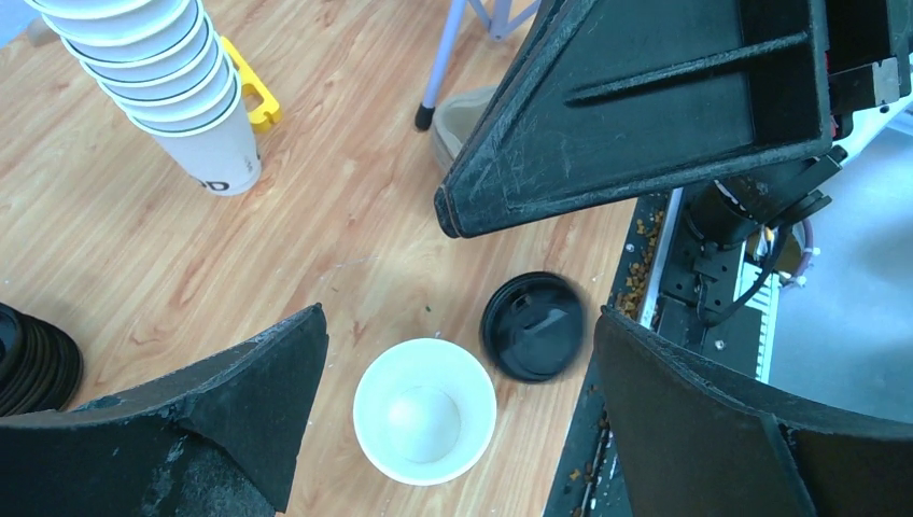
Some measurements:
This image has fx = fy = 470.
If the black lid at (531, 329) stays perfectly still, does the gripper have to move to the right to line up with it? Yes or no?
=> Yes
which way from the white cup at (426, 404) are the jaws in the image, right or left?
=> Right
